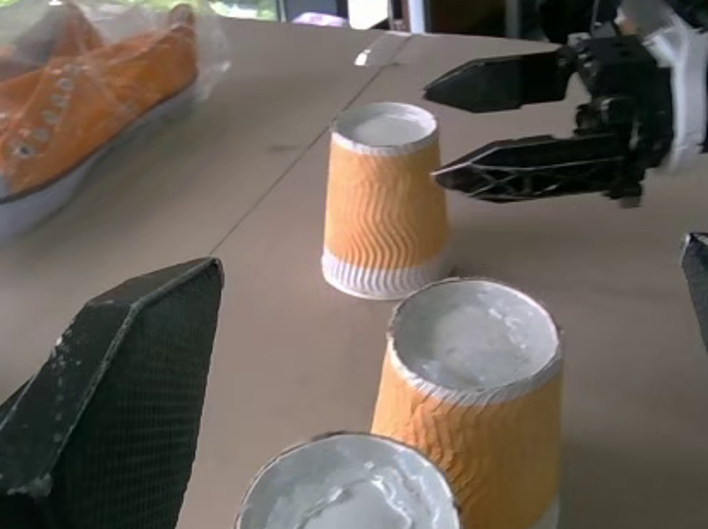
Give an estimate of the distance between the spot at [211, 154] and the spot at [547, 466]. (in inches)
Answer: Approximately 14.1 in.
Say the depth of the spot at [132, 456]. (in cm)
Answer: Approximately 7.1 cm.
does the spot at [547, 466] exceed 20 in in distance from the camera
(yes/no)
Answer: No.
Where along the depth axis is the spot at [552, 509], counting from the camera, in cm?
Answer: Approximately 23.2 cm.
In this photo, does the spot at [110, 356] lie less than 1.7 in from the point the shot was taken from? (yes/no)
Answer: No.
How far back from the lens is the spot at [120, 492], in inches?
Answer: Approximately 2.7 in.
